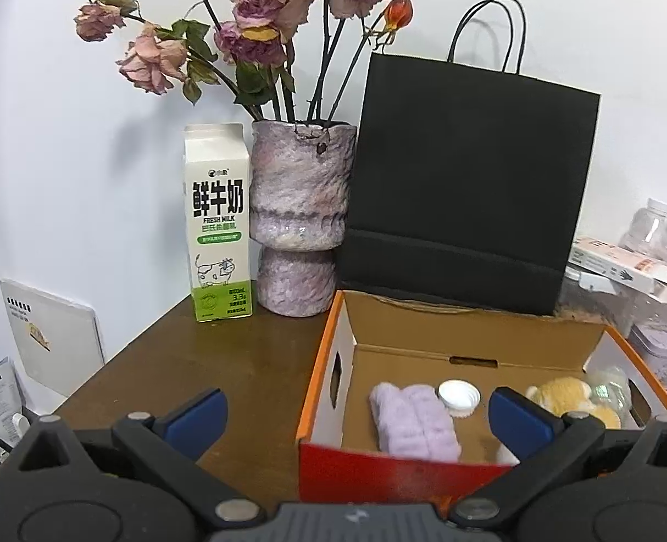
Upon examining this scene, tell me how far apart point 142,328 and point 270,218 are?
0.461 meters

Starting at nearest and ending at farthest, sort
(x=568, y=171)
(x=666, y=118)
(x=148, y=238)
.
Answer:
(x=568, y=171) → (x=666, y=118) → (x=148, y=238)

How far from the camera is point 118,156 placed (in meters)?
0.634

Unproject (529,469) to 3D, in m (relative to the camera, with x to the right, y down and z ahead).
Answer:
(0.038, 0.039, 0.067)

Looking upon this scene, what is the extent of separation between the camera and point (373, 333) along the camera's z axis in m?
0.447

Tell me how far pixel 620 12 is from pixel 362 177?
17.07 inches

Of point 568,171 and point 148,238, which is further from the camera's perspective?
point 148,238

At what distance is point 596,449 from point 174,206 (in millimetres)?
668

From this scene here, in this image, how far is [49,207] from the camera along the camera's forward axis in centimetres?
72.2

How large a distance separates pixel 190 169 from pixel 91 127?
0.396 m

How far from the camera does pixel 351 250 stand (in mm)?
464

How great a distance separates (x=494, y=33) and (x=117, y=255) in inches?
28.64

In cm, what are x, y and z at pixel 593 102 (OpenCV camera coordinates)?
(26.0, -17.6, 33.0)

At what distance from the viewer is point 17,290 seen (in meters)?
0.841

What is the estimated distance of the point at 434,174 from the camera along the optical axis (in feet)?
1.364

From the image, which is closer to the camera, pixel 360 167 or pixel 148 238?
pixel 360 167

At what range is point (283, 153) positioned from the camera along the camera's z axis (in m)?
0.431

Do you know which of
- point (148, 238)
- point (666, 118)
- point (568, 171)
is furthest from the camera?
point (148, 238)

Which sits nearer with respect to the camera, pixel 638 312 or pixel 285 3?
pixel 285 3

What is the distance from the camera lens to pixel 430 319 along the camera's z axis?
0.432m

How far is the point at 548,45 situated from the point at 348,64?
0.265 meters

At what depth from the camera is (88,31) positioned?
364mm

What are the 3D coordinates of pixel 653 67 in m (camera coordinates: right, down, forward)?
(0.426, -0.286, 0.377)
